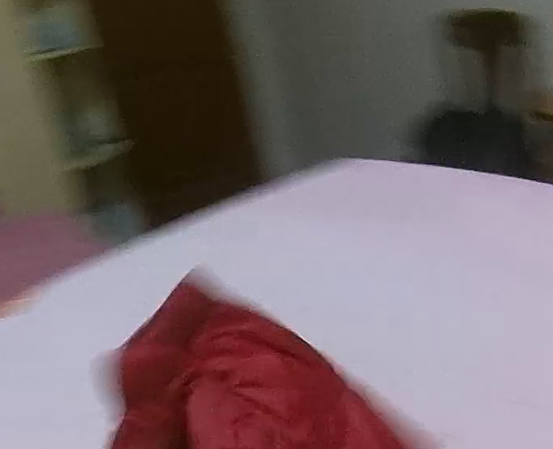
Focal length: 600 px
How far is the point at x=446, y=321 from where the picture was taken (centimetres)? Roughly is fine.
~41 cm.
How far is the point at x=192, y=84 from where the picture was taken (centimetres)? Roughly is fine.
~292 cm.
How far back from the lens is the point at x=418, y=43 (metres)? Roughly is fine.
~2.13 m.
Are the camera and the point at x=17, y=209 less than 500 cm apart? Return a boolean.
True
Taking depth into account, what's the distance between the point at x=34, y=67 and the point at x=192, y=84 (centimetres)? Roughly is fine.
~93 cm.
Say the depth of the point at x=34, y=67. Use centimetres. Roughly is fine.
~213 cm.
